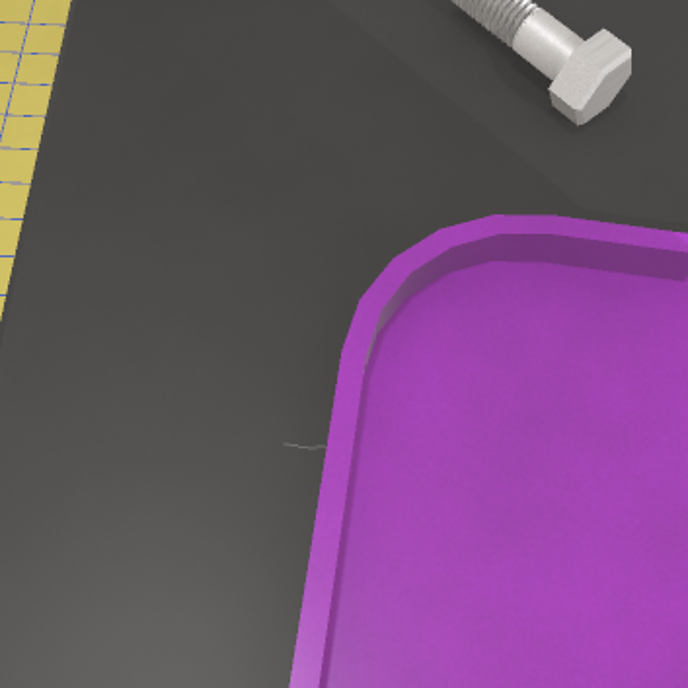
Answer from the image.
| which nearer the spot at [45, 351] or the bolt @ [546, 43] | the spot at [45, 351] |
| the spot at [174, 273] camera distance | 6.7 inches |
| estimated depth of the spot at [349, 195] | 7.2 inches |
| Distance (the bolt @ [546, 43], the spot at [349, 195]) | 2.1 inches |
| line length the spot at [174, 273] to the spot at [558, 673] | 4.0 inches |
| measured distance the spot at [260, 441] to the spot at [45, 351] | 1.8 inches |
